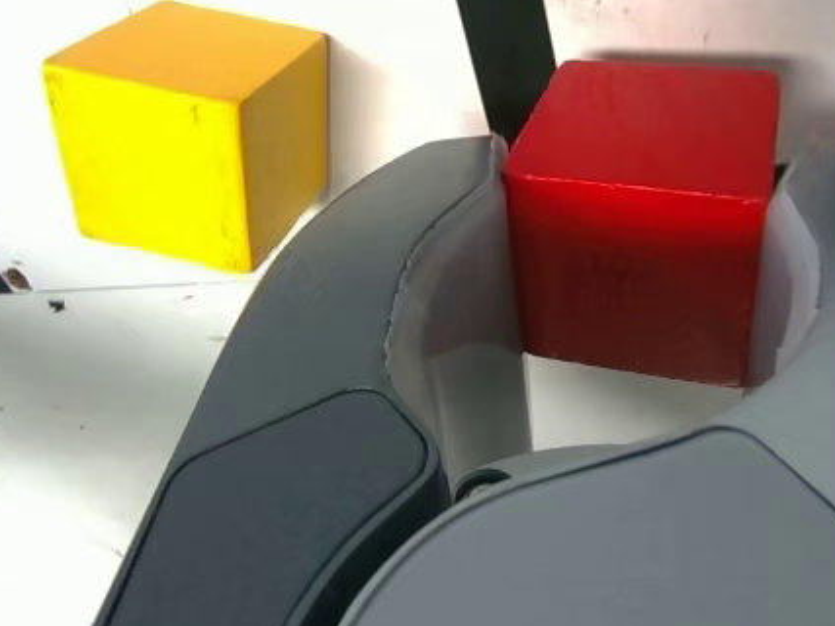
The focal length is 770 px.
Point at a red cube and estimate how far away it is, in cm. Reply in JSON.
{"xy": [648, 214], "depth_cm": 11.0}
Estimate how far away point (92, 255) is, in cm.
22.4
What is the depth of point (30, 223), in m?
0.222
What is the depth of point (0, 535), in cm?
33.3
